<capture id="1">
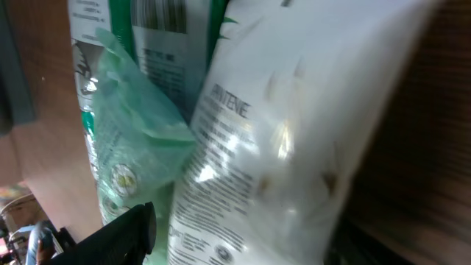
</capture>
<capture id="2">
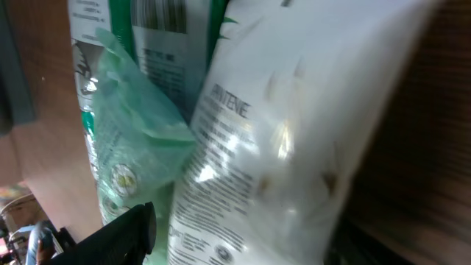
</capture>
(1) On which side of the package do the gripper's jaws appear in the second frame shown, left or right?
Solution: left
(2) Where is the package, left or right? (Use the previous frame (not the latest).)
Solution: right
